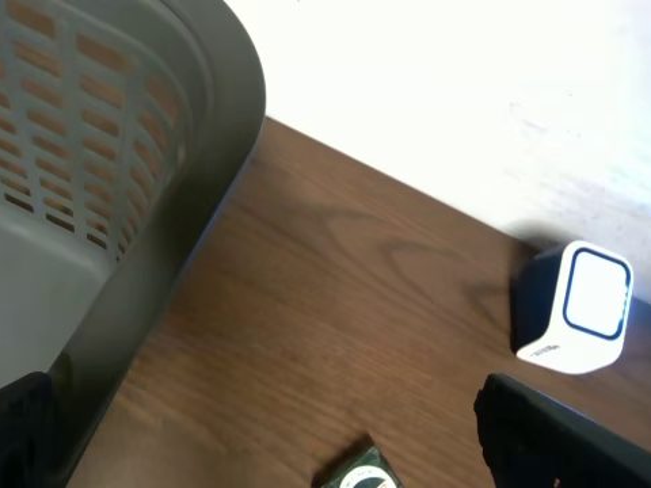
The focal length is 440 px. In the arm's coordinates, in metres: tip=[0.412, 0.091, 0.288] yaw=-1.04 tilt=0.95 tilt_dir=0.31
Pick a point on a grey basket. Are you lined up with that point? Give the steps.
Grey basket: pixel (23, 113)
Spot straight below the gripper: (151, 445)
Offset right in the picture ≈ -0.104 m
Offset up in the picture ≈ 0.168 m
Picture right, in the arm's axes = (cos(yaw), sin(yaw)) = (cos(-1.04), sin(-1.04)) = (0.506, -0.862)
Picture up, in the arm's axes = (-sin(yaw), cos(yaw)) = (0.862, 0.506)
Move = offset right × picture right + offset up × picture up = -0.104 × (0.506, -0.862) + 0.168 × (0.862, 0.506) = (0.092, 0.175) m
New position = tip + move = (0.412, 0.091) + (0.092, 0.175) = (0.504, 0.266) m
Length of the move = √(0.092² + 0.175²) = 0.198 m
Lined up (within 0.02 m)? 0.198 ≥ 0.02, so no
